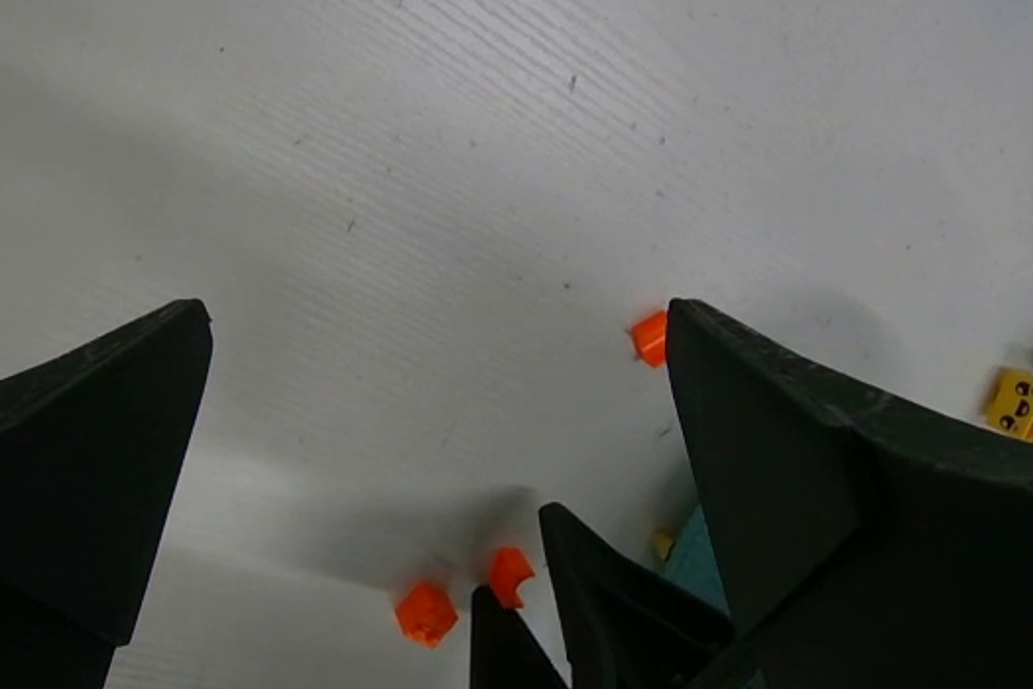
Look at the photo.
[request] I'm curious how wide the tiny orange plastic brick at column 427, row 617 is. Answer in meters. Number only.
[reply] 0.020
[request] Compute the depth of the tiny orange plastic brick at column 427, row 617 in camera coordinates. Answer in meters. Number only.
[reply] 0.288
